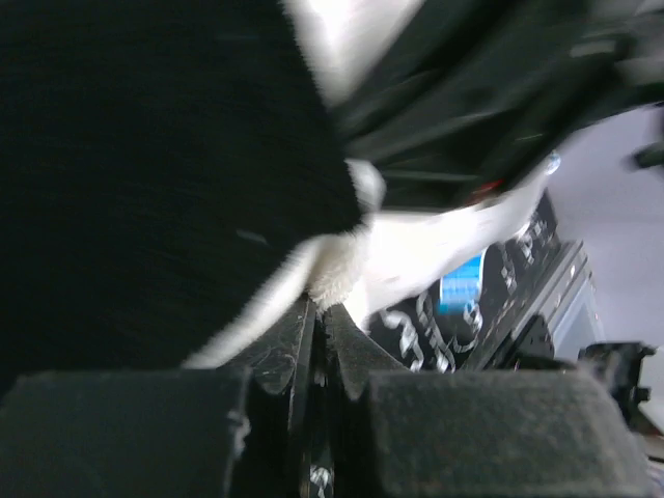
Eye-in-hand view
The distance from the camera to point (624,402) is 0.381 meters.
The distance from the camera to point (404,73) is 0.138 meters.
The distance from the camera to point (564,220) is 0.652 meters.
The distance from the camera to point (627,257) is 0.624 meters.
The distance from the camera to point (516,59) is 0.119 meters.
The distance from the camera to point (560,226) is 0.659 meters.
